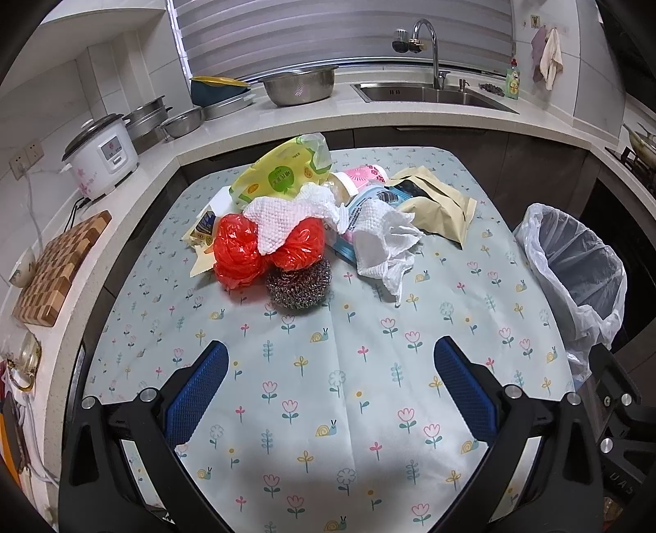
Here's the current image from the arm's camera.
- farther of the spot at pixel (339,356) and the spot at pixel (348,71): the spot at pixel (348,71)
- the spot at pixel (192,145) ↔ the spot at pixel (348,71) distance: 77.4 cm
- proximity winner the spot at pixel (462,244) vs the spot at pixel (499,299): the spot at pixel (499,299)
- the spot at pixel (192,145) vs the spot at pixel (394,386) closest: the spot at pixel (394,386)
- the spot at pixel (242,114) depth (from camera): 74.4 cm
